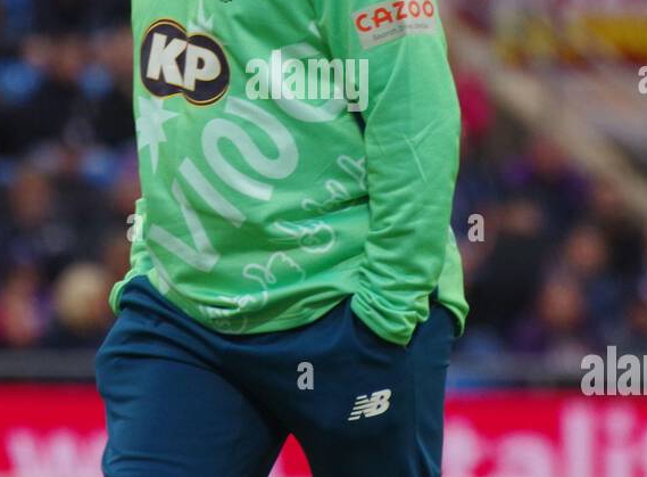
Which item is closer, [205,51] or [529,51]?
[205,51]

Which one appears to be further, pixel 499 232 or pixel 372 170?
pixel 499 232

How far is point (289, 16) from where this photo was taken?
6.12m

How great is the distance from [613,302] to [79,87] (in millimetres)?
3388

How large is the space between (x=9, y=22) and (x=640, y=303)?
4.19 m

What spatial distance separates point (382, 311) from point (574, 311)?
10.9 m

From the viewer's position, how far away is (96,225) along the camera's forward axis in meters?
16.4

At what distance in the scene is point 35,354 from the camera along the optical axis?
1564 centimetres

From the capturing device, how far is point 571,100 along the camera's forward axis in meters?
21.4

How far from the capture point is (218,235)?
618 centimetres

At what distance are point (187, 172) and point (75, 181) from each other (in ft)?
34.4

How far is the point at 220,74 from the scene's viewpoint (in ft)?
20.2

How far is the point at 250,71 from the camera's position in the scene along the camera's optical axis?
20.1ft

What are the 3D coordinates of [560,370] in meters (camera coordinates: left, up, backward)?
(-1.30, -0.72, -16.12)

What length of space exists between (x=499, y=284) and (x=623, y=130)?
5231 mm

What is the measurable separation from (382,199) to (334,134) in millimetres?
198

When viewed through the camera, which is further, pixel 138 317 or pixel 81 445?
pixel 81 445

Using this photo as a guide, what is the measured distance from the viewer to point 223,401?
6175mm

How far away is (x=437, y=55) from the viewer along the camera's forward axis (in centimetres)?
606

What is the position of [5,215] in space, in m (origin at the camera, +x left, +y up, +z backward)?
(1.78, 0.13, -16.40)

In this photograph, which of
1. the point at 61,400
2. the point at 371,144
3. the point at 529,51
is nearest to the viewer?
the point at 371,144

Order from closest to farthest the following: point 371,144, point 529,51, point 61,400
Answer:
1. point 371,144
2. point 61,400
3. point 529,51

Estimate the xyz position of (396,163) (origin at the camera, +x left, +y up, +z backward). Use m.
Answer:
(-0.15, 0.15, -6.01)
